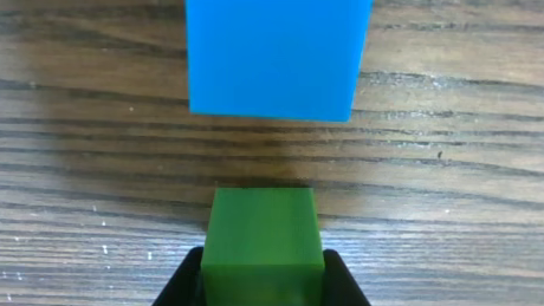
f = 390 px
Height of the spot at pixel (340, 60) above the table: 1 in
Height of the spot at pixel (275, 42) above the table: 1 in
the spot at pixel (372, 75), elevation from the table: 0 in
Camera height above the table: 3 in
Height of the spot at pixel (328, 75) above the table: 1 in
